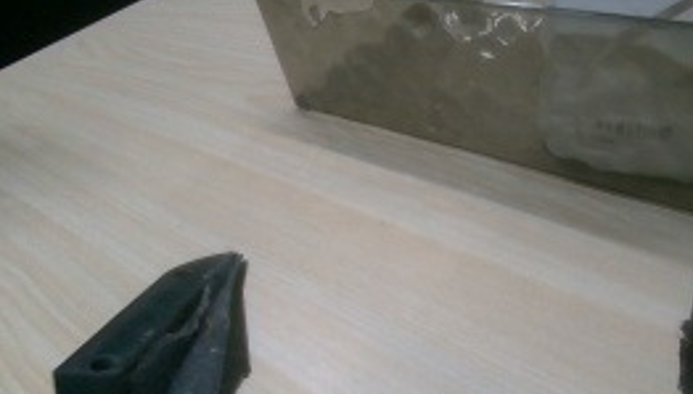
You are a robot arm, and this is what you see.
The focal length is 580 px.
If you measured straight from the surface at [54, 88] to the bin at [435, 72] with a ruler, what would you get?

34.3 cm

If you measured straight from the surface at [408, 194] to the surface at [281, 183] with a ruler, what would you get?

6.9 cm

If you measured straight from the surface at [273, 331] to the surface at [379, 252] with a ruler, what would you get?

5.4 cm

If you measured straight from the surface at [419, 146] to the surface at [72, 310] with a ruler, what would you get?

17.7 cm

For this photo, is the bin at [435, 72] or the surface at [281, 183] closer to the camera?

The bin at [435, 72] is closest.

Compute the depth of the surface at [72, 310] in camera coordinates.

Roughly 26.5 cm from the viewpoint.

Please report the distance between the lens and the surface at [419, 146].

Roughly 29.2 cm.

